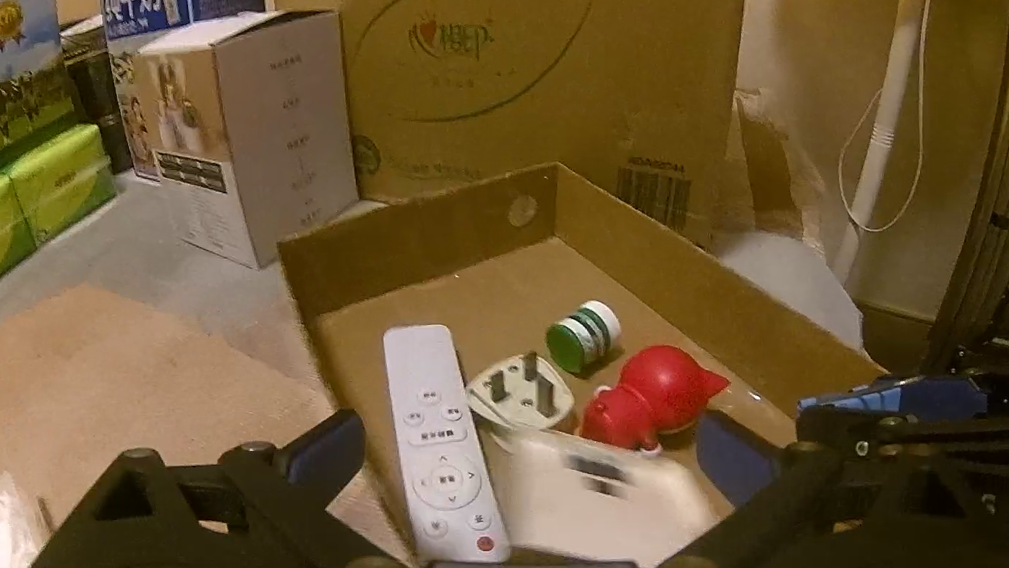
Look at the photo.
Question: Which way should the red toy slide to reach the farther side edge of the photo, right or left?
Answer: left

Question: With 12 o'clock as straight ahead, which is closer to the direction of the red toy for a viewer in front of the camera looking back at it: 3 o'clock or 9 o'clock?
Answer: 9 o'clock

